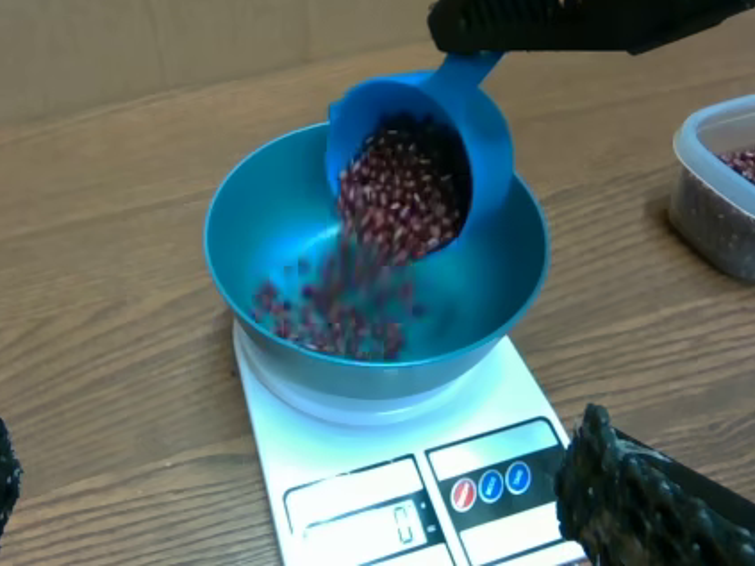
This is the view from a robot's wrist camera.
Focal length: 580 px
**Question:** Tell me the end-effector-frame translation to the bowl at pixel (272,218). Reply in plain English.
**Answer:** In the gripper's own frame, the offset from the fingertips to the bowl at pixel (272,218) is 0.6 inches to the left, 2.6 inches down and 9.9 inches forward.

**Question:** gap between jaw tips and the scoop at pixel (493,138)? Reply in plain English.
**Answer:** Measured from the fingertips, the scoop at pixel (493,138) is 7.6 inches away.

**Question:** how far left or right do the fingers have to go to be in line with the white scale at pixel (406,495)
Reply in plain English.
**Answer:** Relative to the jaws, the side-to-side position of the white scale at pixel (406,495) is 2.0 inches to the right.

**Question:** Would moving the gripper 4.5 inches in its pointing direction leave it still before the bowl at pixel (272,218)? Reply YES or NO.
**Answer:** YES

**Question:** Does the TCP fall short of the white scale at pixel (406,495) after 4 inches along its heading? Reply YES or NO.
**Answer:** YES

